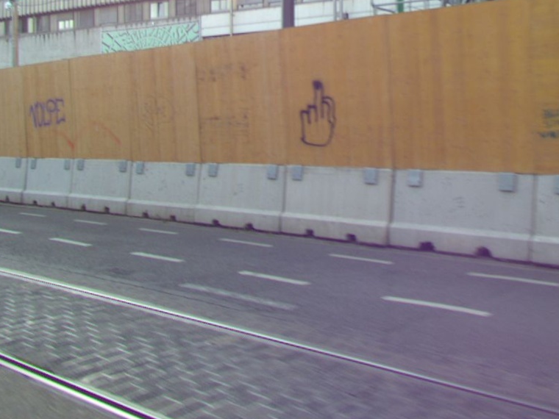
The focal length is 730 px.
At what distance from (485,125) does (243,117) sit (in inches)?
167

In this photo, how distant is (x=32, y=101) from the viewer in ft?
53.1

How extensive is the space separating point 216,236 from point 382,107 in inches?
133

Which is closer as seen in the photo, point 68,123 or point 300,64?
point 300,64

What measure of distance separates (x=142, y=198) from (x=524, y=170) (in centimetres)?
744

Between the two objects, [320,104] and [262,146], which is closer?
[320,104]

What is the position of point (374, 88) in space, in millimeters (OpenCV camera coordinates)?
(1280, -1576, 9662)

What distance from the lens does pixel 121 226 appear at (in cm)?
1280

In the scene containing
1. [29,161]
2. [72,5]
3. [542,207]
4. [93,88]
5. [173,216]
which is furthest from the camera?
[72,5]

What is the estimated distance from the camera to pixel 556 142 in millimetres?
8039

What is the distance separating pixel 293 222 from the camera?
35.6ft

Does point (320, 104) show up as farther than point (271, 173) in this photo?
No

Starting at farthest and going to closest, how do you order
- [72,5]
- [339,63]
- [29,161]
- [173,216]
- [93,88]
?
[72,5], [29,161], [93,88], [173,216], [339,63]

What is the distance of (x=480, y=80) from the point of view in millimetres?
8585

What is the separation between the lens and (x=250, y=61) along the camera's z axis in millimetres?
11302

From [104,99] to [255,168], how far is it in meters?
4.29

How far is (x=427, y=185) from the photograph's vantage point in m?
9.29

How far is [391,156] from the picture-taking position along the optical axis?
9636 millimetres

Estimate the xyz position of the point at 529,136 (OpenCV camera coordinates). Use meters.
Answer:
(2.88, -0.81, 8.26)

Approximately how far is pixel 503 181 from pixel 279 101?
3.81m

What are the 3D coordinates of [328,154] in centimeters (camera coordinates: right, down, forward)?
(71, -78, 1041)

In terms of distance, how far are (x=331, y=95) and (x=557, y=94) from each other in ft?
10.8

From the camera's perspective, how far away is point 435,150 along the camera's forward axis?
9.16 m
